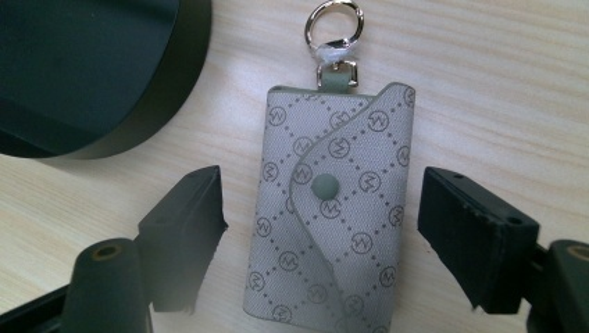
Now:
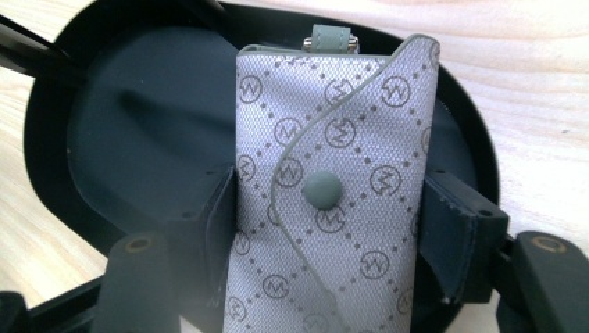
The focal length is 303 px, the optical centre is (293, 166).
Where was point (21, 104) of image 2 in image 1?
out of view
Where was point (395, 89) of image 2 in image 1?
moved
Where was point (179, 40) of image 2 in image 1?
out of view
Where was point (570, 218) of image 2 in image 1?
[269, 29]
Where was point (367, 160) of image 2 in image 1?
moved
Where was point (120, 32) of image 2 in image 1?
out of view
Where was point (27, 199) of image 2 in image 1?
out of view
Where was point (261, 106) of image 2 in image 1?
moved
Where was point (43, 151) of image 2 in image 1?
out of view
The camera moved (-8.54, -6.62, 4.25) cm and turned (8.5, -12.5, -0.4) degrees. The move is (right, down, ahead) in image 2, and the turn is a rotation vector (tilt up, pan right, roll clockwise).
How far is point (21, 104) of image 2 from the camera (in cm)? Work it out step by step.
Match in image 1: out of view, so can't triangulate
Estimated depth ~ 27.0 cm
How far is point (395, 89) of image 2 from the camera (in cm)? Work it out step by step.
Match in image 1: it moved, so can't triangulate
Estimated depth ~ 7.0 cm
